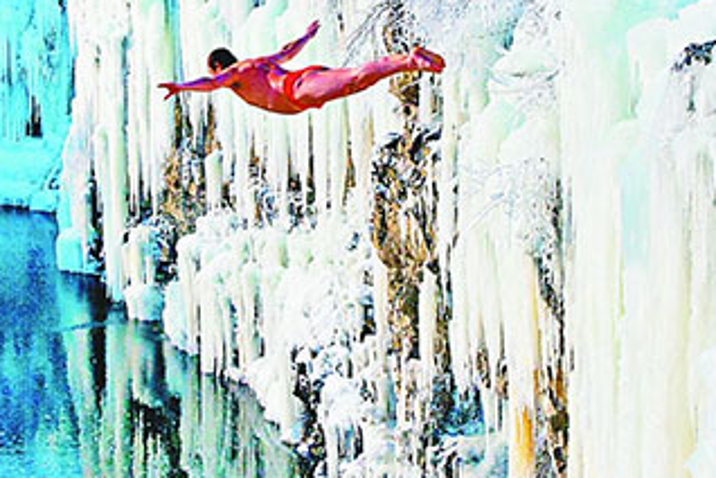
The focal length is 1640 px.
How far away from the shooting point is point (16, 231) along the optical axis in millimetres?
24421

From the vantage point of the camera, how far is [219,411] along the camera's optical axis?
52.5 feet

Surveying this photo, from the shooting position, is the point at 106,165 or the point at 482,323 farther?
the point at 106,165

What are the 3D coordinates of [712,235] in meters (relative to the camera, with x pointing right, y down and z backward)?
(1.41, -0.02, -6.58)

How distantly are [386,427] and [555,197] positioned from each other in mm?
3885

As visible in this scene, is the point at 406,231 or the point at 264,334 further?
the point at 264,334

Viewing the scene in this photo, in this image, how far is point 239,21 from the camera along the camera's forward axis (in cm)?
1675

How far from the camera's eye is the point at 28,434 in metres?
15.4

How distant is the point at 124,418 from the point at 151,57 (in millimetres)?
4667

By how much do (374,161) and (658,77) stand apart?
5.74 meters

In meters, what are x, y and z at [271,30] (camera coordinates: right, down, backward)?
(-0.85, -2.03, -15.91)

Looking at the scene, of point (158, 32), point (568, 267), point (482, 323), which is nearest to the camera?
point (568, 267)

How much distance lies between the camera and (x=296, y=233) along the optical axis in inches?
610

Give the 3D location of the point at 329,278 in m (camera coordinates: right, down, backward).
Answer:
(-0.25, 0.35, -14.64)

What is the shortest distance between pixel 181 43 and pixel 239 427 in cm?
485

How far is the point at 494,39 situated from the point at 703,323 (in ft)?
15.5

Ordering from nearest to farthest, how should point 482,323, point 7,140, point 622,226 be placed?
point 622,226, point 482,323, point 7,140

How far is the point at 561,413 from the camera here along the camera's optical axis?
10.1 meters

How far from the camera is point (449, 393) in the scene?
12109 millimetres

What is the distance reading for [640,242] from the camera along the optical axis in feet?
23.3

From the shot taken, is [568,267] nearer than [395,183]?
Yes

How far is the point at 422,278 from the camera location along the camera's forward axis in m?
12.4

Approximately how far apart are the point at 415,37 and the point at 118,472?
4.93 m
